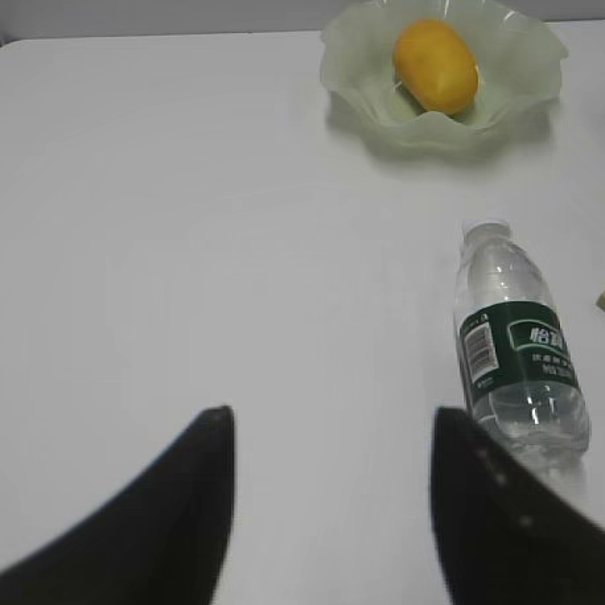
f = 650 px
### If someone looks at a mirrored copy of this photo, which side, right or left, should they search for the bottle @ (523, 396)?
left

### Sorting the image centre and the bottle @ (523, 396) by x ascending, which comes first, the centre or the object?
the centre

